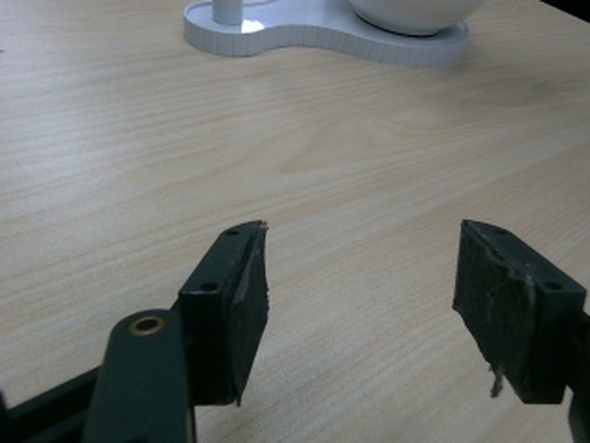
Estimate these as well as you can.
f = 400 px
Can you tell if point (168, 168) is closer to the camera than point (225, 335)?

No

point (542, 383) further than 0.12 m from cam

No

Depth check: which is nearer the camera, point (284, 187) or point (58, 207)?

Point (58, 207)

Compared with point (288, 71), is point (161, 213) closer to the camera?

Yes

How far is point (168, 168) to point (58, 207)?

0.045 m

